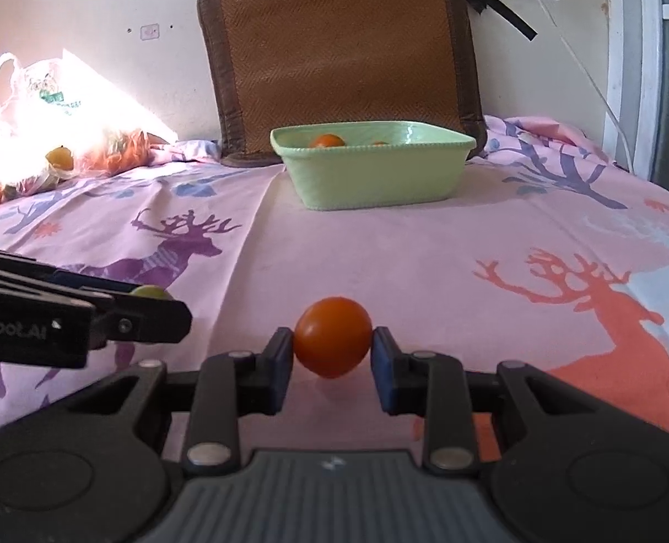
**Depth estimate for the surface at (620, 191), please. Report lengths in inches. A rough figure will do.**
~14 in.

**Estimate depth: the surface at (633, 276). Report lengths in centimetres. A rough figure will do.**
~21 cm.

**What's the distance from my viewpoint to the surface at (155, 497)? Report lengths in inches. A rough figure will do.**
~2 in.

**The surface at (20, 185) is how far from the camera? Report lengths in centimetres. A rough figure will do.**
~45 cm.

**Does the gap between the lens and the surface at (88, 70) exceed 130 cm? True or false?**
False.

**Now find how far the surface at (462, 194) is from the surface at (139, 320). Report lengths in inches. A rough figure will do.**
~12 in.

